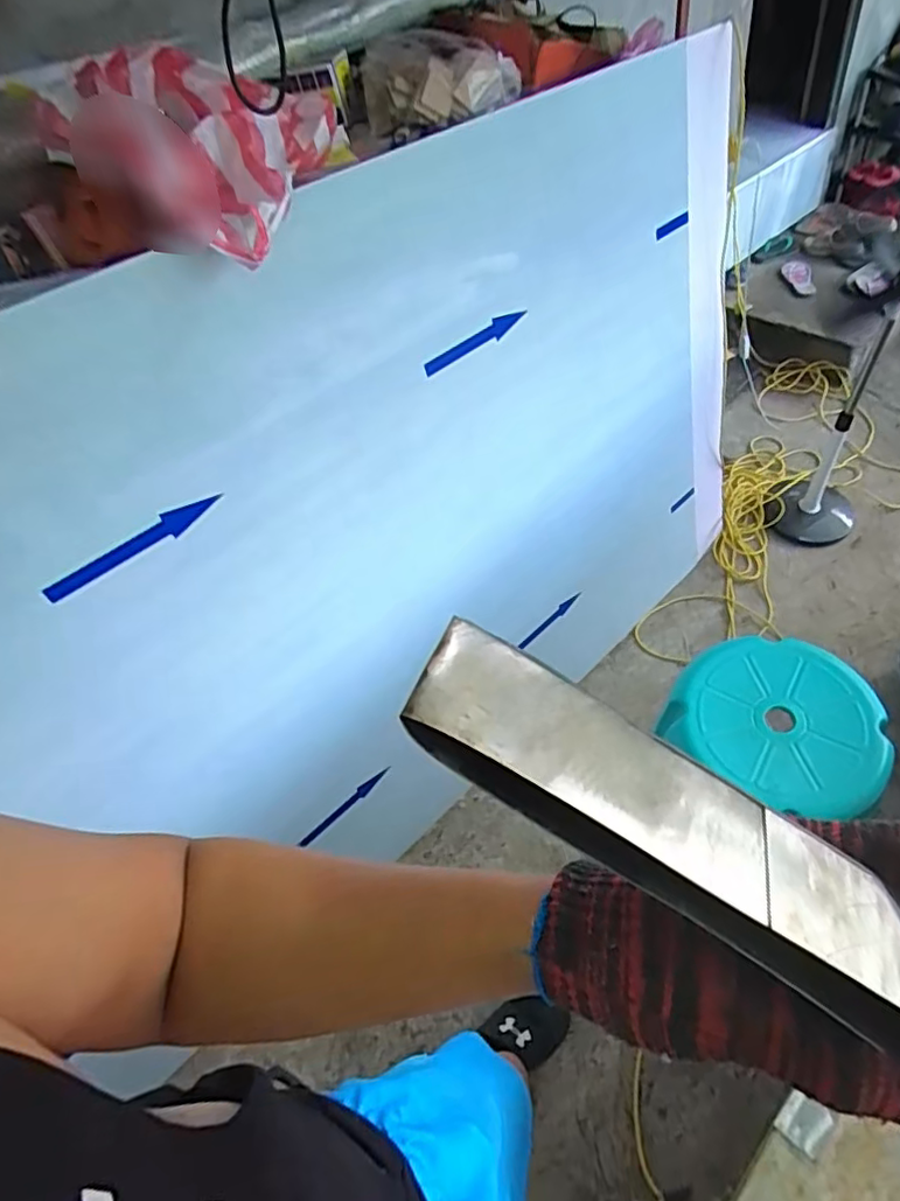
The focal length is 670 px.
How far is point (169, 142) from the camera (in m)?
0.707
